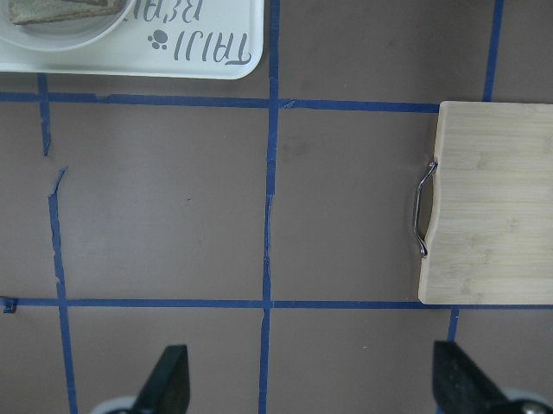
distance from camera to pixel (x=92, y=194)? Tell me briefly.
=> About 44.8 centimetres.
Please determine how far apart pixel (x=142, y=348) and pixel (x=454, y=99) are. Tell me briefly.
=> Looks like 46.9 centimetres.
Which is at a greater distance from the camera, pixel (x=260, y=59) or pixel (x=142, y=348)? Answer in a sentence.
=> Pixel (x=142, y=348) is deeper.
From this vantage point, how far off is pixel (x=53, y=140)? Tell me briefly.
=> Looks like 43.3 centimetres.
